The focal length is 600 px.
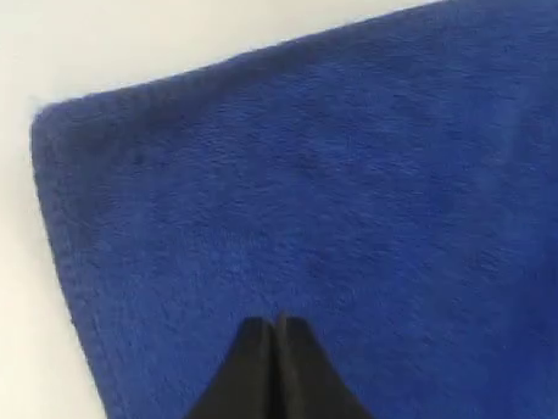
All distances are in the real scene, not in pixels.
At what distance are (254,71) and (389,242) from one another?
2.88 inches

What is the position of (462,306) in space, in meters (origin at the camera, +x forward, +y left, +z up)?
(0.205, -0.062, -0.033)

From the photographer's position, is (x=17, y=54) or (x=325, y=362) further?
(x=17, y=54)

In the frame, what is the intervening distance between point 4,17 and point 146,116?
0.172ft

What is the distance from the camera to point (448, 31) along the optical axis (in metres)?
0.215

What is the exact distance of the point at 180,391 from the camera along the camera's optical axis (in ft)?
0.586

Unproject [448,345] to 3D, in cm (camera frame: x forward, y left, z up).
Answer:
(20.2, -5.6, -4.5)

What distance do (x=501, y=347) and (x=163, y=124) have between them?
135mm

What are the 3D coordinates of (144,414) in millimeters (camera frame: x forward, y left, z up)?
(176, 39, -60)

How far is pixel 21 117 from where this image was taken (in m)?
0.182

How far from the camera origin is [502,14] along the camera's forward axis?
220 mm

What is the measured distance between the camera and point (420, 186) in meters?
0.206

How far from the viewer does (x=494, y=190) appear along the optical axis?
212 mm

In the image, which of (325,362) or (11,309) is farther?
(11,309)

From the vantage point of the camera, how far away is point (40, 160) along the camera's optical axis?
0.181 metres

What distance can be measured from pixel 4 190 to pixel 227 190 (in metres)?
0.067

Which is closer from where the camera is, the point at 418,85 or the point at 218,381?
the point at 218,381

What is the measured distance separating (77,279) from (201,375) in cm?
4.7

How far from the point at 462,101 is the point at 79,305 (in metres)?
0.144

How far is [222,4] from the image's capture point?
0.201 m

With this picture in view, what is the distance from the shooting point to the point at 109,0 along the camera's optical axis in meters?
0.193
